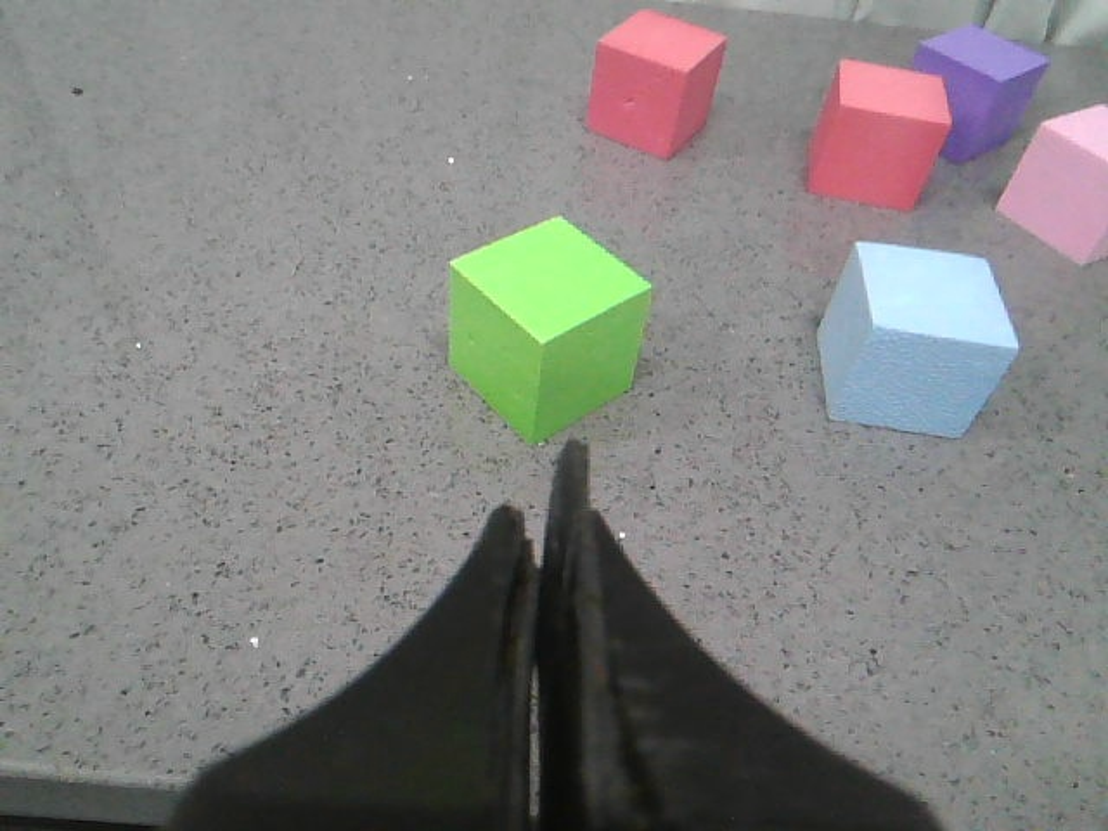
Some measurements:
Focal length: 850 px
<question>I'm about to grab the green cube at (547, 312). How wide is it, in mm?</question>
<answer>roughly 88 mm</answer>
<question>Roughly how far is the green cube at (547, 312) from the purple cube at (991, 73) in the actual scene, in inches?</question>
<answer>roughly 14.3 in</answer>
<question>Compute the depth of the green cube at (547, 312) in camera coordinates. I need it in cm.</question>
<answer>roughly 32.7 cm</answer>
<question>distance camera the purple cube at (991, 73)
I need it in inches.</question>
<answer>roughly 20.4 in</answer>
